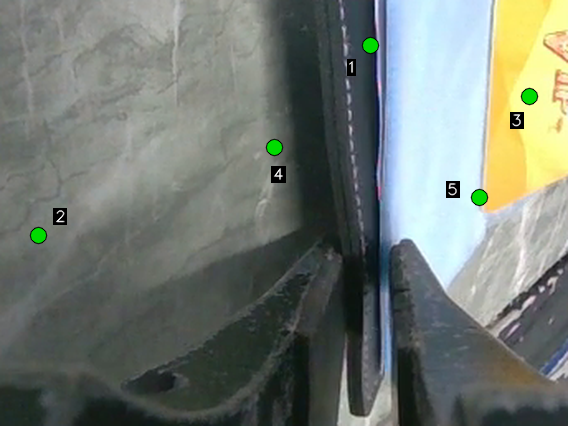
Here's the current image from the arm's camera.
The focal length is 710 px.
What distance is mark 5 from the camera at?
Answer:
~18.4 cm
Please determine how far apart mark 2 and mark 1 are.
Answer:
~6.2 cm
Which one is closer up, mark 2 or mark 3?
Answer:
mark 2
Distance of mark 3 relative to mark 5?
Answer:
~2.9 cm
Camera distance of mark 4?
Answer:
~13.7 cm
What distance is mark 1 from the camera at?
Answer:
~12.5 cm
